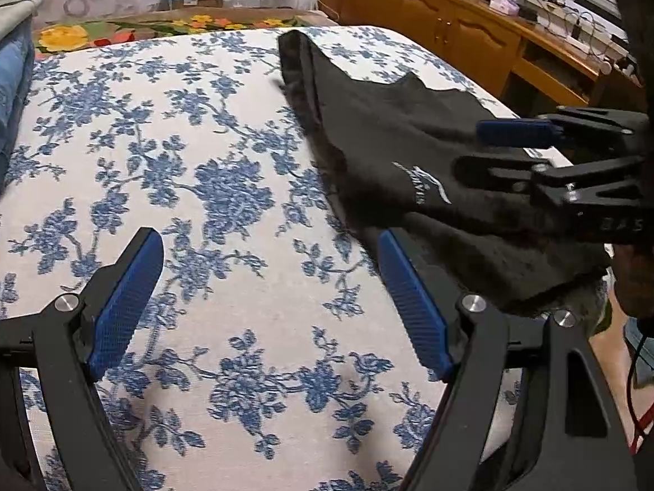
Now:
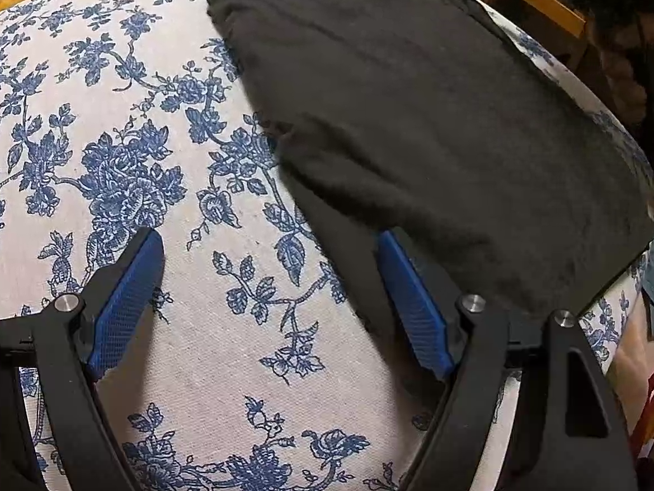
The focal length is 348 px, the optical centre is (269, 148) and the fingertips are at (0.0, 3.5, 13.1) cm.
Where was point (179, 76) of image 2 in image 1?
[264, 130]
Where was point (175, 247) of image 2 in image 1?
[267, 235]
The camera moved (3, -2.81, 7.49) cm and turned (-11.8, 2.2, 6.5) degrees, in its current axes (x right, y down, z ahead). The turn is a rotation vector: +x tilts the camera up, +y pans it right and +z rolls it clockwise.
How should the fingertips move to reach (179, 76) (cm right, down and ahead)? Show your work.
Same point in image 1: (264, 130)
Lens distortion: small
Corrected for the turn = (264, 130) rotated by (11.8, -2.2, -6.5) degrees = (244, 58)
Shift in x = 244 - 179 = 65 px
Pixels from centre = 244 - 269 = -25 px
Depth = (focal length * move right - pixels from centre * move ahead) / shift = (348 * 3 - (-25) * 7.49) / 65 = (1044 - (-187.25)) / 65 = 1231.25 / 65 = 18.9 cm
Right of the camera ≈ -5.1 cm
Down from the camera ≈ -4.1 cm
Offset = (right, down, depth) - fingertips = (-5.1, -4.1, 18.9) - (0.0, 3.5, 13.1) = (-5.1, -7.6, 5.8) cm
Is that point where the fingertips would close? no
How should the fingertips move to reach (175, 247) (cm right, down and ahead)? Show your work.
Same point in image 1: (267, 235)
Lens distortion: too large to triangulate
Estimated depth ≈ 12.1 cm
Right of the camera ≈ -3.4 cm
Down from the camera ≈ 3.6 cm
Offset = (right, down, depth) - fingertips = (-3.4, 3.6, 12.1) - (0.0, 3.5, 13.1) = (-3.4, 0.1, -1.0) cm
Is that point where the fingertips would close? maybe
